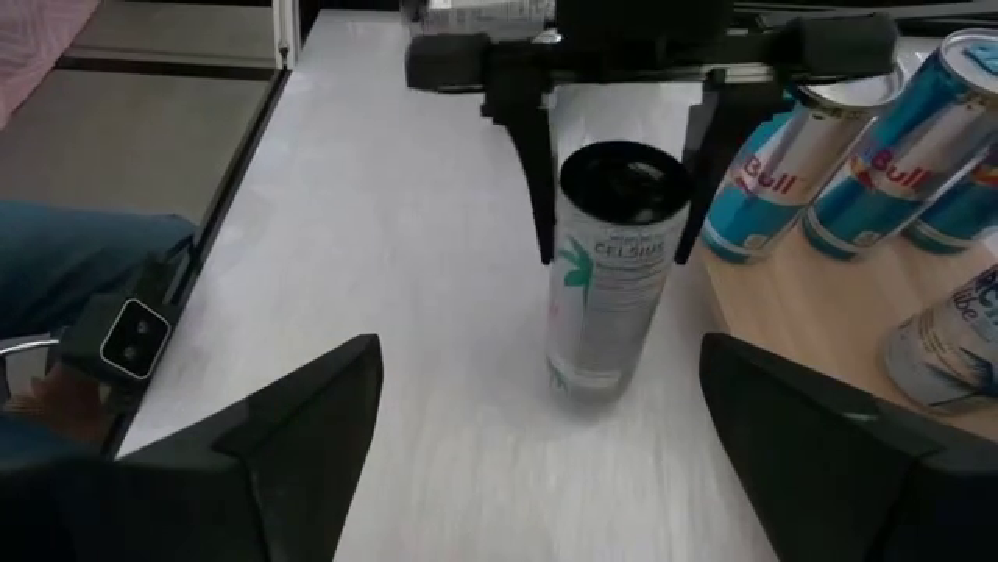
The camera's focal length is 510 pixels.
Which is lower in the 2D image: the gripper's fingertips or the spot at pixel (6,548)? the spot at pixel (6,548)
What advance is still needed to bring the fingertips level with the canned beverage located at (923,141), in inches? 6.8
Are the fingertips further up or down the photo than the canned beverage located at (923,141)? down
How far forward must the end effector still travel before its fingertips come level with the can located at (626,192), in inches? 4.5
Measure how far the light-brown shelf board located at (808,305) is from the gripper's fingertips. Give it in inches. 11.2
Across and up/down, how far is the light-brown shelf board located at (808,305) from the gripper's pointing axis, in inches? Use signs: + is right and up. [7.4, -2.8]
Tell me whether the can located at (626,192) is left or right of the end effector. right
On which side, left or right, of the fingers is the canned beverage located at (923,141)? right
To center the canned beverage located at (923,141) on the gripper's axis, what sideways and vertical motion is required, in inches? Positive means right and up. [8.3, 1.3]
